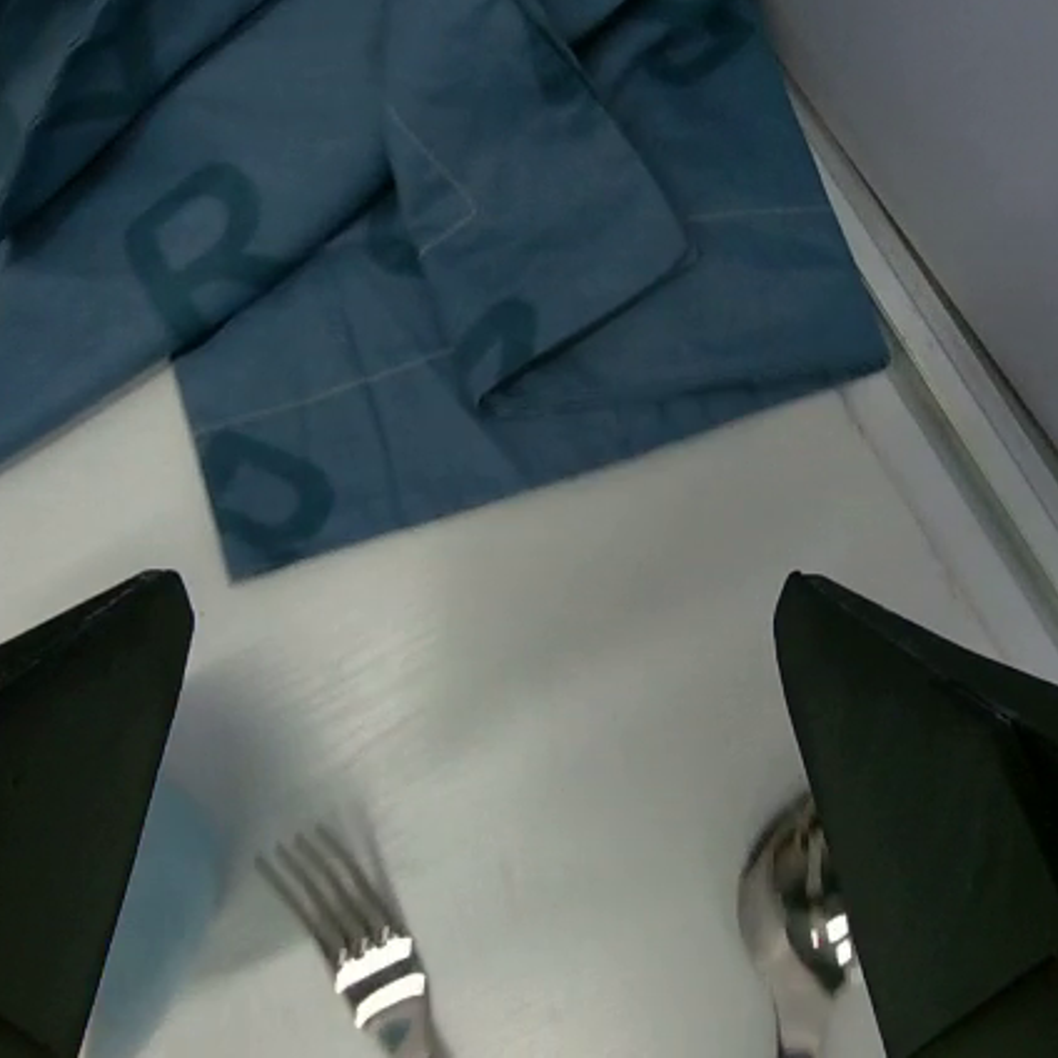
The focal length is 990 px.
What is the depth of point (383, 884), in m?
0.29
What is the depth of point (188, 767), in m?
0.30
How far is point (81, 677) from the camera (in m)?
0.11
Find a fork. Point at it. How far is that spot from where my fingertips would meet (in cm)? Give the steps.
Where the fingertips would meet: pixel (475, 593), depth: about 14.9 cm
Fork: pixel (348, 914), depth: about 28.9 cm
Ahead = object depth - fingertip depth = 28.9 - 14.9 = 14.0 cm
Right of the fingertips: about -3.8 cm
Down from the fingertips: about 11.5 cm
Distance = sqrt(ahead^2 + right^2 + down^2) = sqrt(14.0^2 + (-3.8)^2 + 11.5^2) = 18.5 cm
